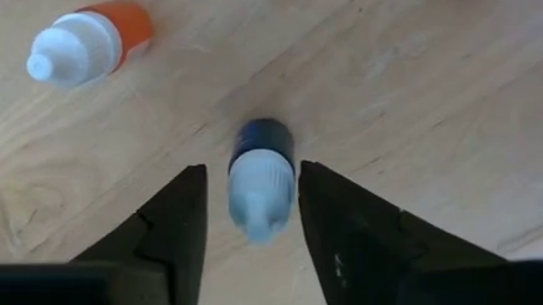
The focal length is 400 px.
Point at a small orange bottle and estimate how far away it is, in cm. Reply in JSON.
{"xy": [100, 36], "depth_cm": 9.8}
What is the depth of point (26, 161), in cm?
15.5
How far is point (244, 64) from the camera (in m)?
0.128
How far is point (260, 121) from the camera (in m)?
0.130
